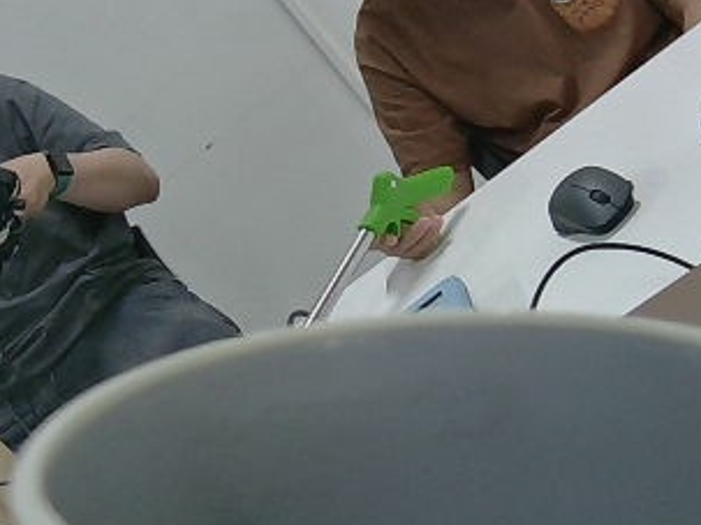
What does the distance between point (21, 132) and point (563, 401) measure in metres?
1.713

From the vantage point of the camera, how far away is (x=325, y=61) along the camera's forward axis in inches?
96.40

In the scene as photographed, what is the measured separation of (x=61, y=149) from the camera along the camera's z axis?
173.4cm

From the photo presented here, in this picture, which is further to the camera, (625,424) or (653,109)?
(653,109)

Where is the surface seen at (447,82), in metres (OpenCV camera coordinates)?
(0.136, -0.252, 1.493)

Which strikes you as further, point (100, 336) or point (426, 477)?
point (100, 336)

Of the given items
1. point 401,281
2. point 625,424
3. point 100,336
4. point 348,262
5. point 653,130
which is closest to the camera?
point 625,424

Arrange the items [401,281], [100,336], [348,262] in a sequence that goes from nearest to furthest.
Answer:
[348,262] < [401,281] < [100,336]

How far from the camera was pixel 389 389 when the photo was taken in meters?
0.141

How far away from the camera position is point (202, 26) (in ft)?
7.940

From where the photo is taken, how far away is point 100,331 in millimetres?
1654

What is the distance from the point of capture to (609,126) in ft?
3.724

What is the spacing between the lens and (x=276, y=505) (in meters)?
0.138

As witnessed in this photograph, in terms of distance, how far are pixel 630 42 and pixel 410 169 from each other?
34.7 cm

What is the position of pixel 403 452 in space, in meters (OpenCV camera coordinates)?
(0.007, 0.025, 0.142)

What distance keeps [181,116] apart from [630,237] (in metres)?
1.736

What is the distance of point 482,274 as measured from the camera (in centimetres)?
106.0

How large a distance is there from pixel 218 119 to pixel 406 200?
140.2 centimetres

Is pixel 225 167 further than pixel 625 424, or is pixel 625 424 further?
pixel 225 167

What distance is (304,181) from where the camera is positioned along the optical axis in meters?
2.540

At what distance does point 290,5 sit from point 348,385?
2342 millimetres

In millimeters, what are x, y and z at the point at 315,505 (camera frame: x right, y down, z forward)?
(-5, 32, 140)
